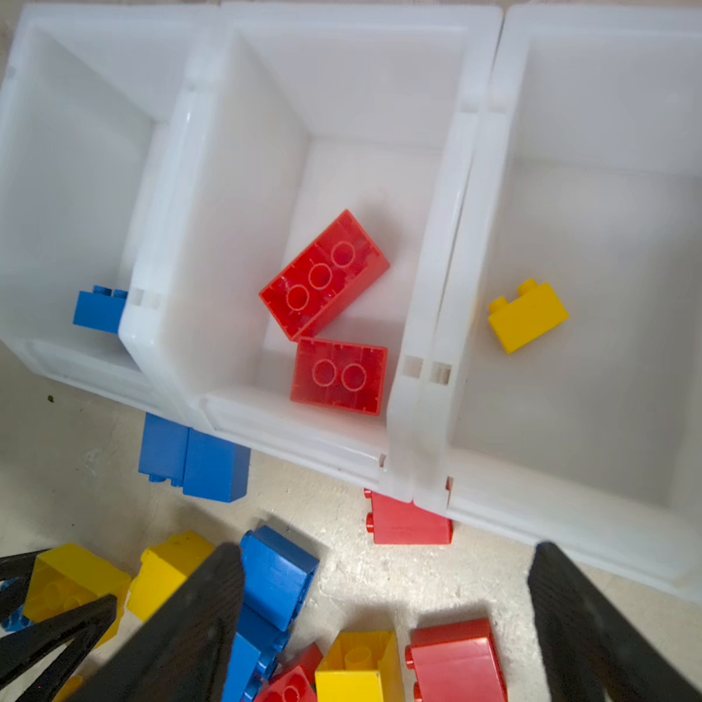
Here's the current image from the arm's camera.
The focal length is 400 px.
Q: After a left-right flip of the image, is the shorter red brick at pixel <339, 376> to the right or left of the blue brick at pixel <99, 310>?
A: left
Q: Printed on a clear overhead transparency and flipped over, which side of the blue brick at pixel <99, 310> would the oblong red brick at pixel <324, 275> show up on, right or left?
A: left
